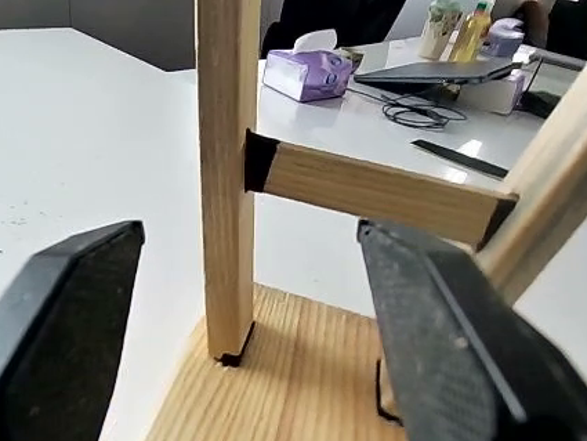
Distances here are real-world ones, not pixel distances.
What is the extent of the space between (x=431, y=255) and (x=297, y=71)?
0.56m

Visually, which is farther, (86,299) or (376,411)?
(376,411)

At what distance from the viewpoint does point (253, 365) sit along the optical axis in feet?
0.68

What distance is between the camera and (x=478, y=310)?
64 millimetres

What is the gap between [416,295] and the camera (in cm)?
7.4

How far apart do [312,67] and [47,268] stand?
0.57 meters

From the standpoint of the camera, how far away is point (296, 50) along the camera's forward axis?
62.1 cm

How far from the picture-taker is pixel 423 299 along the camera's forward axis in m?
0.07

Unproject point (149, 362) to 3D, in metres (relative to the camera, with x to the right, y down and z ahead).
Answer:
(-0.069, 0.069, 0.201)

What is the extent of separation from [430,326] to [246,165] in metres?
0.10

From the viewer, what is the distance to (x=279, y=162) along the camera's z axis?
15.2 centimetres

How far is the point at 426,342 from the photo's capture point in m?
0.07

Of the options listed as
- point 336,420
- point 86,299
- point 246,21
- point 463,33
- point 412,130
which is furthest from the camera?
point 463,33

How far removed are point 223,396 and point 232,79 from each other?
0.14 meters

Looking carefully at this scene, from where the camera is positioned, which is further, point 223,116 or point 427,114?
point 427,114

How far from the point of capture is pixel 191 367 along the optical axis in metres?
0.20

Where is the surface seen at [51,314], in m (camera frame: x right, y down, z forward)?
(-0.036, 0.014, 0.061)

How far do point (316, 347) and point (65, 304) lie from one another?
174 millimetres

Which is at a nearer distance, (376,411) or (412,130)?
(376,411)

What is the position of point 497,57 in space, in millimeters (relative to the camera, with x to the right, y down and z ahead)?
(388, -311, 817)

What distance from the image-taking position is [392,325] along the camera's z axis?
3.37 inches

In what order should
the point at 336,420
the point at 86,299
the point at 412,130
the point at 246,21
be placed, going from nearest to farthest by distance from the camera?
1. the point at 86,299
2. the point at 246,21
3. the point at 336,420
4. the point at 412,130

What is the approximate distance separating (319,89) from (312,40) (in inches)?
3.65
